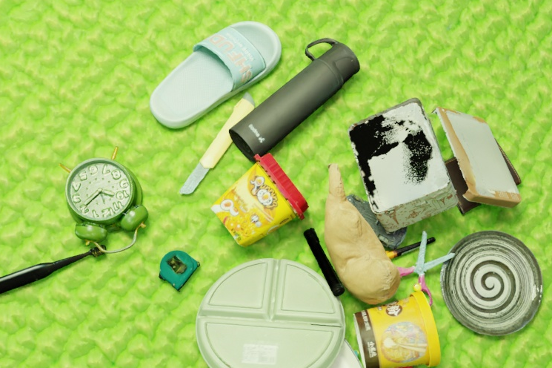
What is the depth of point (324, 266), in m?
1.067
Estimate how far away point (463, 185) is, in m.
1.161
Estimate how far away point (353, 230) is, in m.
1.014
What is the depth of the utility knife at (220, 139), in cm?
111.6
